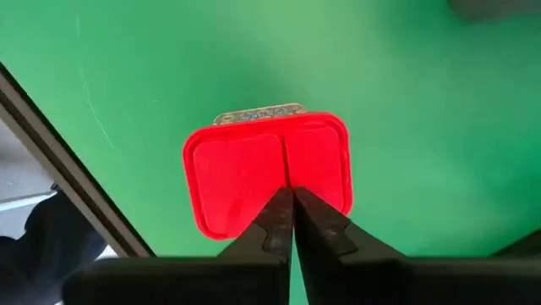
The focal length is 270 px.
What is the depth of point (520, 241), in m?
0.207
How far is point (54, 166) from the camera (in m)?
0.178
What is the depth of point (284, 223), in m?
0.072
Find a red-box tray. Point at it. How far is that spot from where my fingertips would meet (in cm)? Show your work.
Where the fingertips would meet: at (297, 199), depth: about 10.9 cm
Red-box tray: at (248, 158), depth: about 10.3 cm
Ahead = object depth - fingertip depth = 10.3 - 10.9 = -0.6 cm
Right of the fingertips: about -1.9 cm
Down from the fingertips: about -1.7 cm
Distance = sqrt(ahead^2 + right^2 + down^2) = sqrt((-0.6)^2 + (-1.9)^2 + (-1.7)^2) = 2.6 cm
